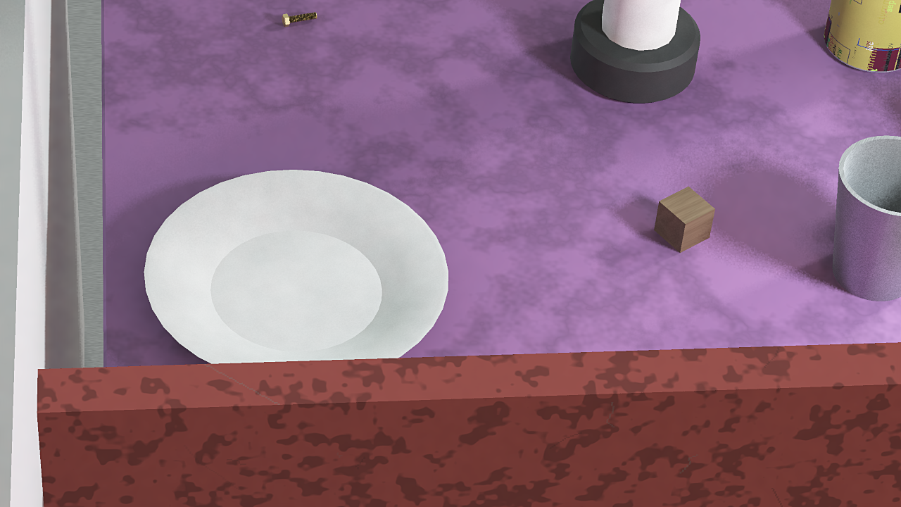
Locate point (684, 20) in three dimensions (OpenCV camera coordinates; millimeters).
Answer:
(160, -159, 1644)

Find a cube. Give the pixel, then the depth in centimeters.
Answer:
(684, 219), 151.5 centimeters

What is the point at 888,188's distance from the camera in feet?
4.975

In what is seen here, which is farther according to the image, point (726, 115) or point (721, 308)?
point (726, 115)

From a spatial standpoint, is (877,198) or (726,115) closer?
(877,198)

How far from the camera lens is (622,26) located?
5.278 feet

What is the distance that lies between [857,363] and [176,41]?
883 mm

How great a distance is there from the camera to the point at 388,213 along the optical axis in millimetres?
1514

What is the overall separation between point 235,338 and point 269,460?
611 millimetres

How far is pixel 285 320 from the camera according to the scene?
4.781 feet

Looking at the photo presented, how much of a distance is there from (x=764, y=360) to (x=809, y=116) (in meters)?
0.811

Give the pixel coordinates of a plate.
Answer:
(295, 271)

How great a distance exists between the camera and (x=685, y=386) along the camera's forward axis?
0.834m

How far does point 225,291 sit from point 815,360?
0.678 meters

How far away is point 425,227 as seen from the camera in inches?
59.14

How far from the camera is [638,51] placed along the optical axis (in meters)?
1.616

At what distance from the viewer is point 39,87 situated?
1.467 metres

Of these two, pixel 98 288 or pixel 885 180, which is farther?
pixel 98 288

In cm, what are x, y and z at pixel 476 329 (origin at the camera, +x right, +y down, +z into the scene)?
(1.6, 4.6, 146.9)
